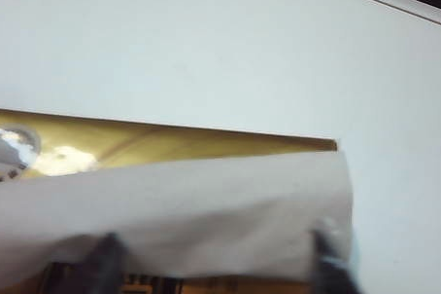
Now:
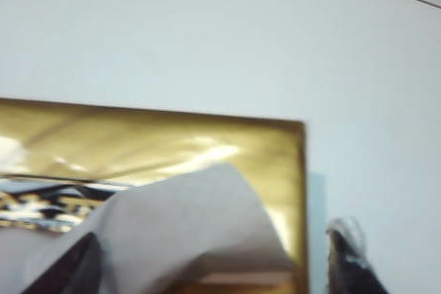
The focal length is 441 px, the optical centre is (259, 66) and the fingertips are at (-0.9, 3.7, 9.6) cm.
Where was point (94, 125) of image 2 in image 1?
[155, 141]
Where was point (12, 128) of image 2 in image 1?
[88, 144]
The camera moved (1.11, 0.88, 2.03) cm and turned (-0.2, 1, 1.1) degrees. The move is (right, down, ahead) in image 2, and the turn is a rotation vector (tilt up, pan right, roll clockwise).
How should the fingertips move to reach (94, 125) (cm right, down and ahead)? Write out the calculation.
Same point in image 1: (155, 141)
Lens distortion: small
Corrected for the turn = (155, 141) rotated by (0.2, -1, -1.1) degrees = (148, 142)
Shift in x = 148 - 94 = 54 px
Pixels from centre = 148 - 259 = -111 px
Depth = (focal length * move right - pixels from centre * move ahead) / shift = (441 * 1.11 - (-111) * 2.03) / 54 = (489.51 - (-225.33)) / 54 = 714.84 / 54 = 13.2 cm
Right of the camera = (x - centre x) * depth / focal length = (94 - 259) * 13.2 / 441 = -4.9 cm
Down from the camera = (y - centre y) * depth / focal length = (125 - 66) * 13.2 / 441 = 1.8 cm
Offset = (right, down, depth) - fingertips = (-4.9, 1.8, 13.2) - (-0.9, 3.7, 9.6) = (-4.0, -1.9, 3.6) cm
Would closing now pinch that exact spot? no
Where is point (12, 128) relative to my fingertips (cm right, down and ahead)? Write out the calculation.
Same point in image 1: (88, 144)
Lens distortion: small
Corrected for the turn = (88, 144) rotated by (0.2, -1, -1.1) degrees = (81, 146)
Shift in x = 81 - 12 = 69 px
Pixels from centre = 81 - 259 = -178 px
Depth = (focal length * move right - pixels from centre * move ahead) / shift = (441 * 1.11 - (-178) * 2.03) / 69 = (489.51 - (-361.34)) / 69 = 850.85 / 69 = 12.3 cm
Right of the camera = (x - centre x) * depth / focal length = (12 - 259) * 12.3 / 441 = -6.9 cm
Down from the camera = (y - centre y) * depth / focal length = (128 - 66) * 12.3 / 441 = 1.7 cm
Offset = (right, down, depth) - fingertips = (-6.9, 1.7, 12.3) - (-0.9, 3.7, 9.6) = (-6.0, -2.0, 2.7) cm
Would closing now pinch that exact spot? no
